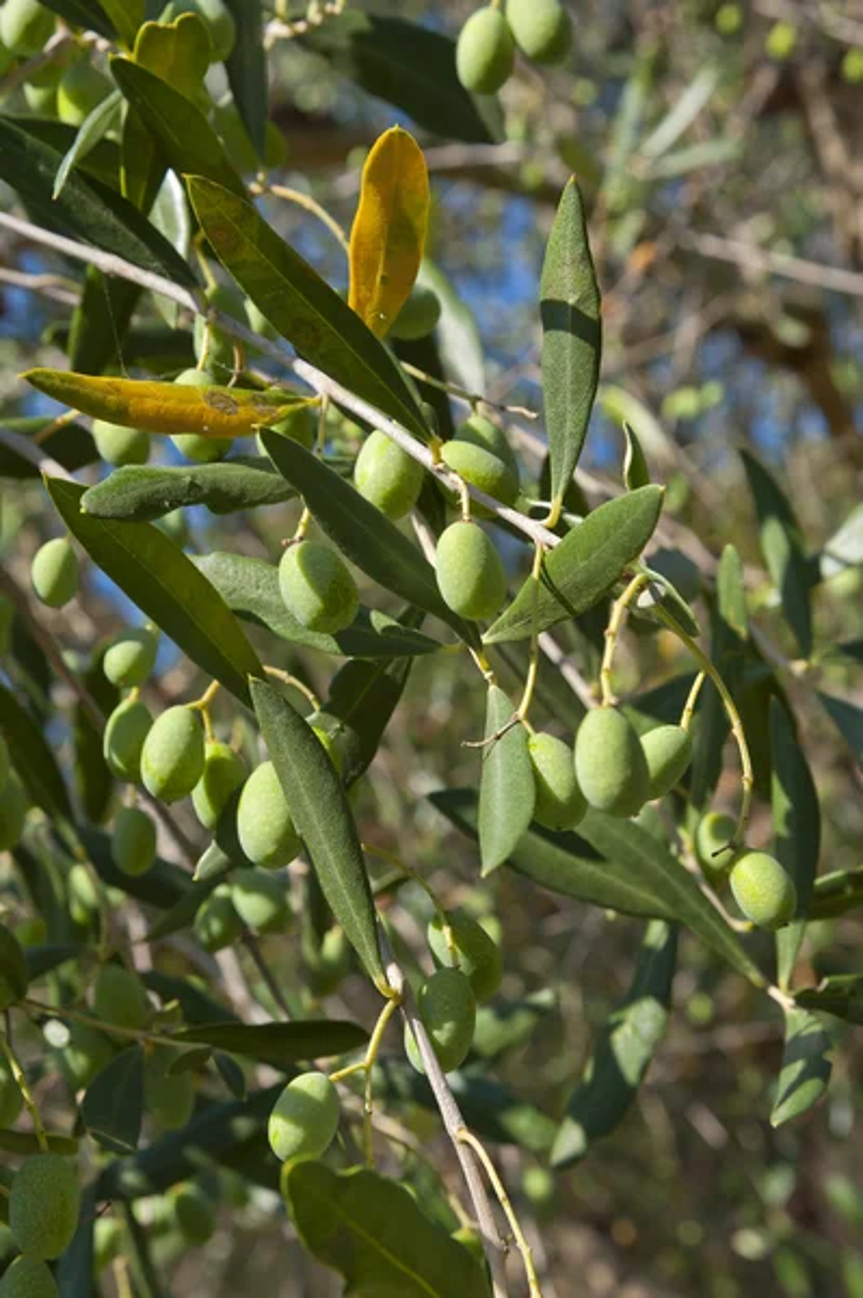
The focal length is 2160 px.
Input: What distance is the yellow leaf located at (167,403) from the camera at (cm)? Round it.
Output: 41 cm
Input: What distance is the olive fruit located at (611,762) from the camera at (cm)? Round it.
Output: 38 cm
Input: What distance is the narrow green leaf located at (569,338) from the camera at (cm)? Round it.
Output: 43 cm
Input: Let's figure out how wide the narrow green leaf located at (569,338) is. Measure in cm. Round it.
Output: 1 cm
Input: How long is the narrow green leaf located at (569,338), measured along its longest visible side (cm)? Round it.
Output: 6 cm
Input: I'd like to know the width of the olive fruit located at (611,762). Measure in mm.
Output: 12 mm
